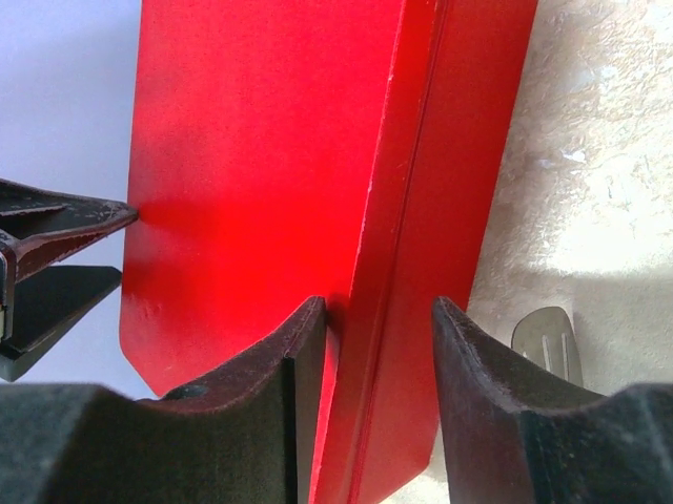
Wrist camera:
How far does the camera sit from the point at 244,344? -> 7.5 inches.
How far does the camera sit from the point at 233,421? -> 2.1 inches.
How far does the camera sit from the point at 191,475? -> 2.0 inches.
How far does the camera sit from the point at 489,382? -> 3.0 inches.
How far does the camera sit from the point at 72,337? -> 16.4 inches.
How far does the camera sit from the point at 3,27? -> 14.8 inches.
